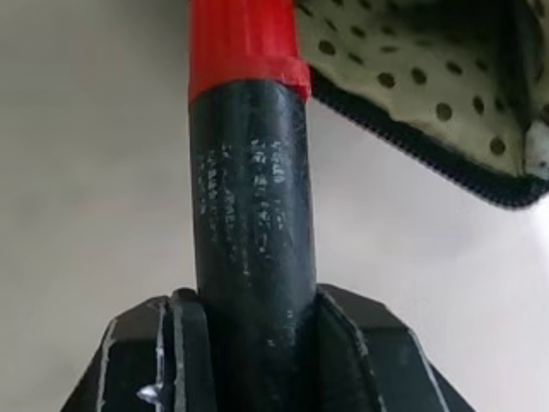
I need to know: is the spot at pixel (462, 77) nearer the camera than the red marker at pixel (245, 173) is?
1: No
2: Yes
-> 1
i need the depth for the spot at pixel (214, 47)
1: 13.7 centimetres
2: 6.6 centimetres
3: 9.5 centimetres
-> 3
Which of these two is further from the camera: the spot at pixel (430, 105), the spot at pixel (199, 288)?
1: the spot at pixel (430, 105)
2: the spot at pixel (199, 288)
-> 1
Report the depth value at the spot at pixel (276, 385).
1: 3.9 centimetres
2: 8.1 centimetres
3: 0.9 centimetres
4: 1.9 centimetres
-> 2
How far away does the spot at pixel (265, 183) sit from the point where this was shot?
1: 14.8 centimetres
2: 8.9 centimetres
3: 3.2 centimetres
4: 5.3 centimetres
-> 2
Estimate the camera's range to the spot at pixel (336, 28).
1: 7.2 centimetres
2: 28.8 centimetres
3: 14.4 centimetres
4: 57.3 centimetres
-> 3
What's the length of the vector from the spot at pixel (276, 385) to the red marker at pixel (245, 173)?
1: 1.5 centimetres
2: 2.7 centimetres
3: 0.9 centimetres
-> 2
